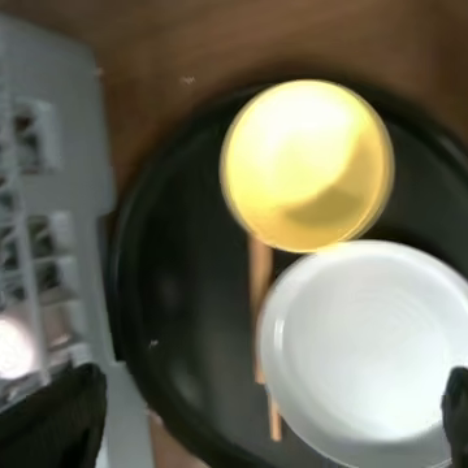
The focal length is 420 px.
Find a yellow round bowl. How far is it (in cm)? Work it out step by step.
Location: (306, 154)
Endpoints: (307, 81), (307, 251)
Span in the image = 251 - 81 = 170 px
True span ≈ 12.2 cm
Depth = focal length · true span / span in the image = 420 · 12.2 / 170 = 30.1 cm
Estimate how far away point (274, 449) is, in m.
0.384
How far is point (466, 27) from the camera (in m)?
0.296
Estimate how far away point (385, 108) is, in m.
0.316
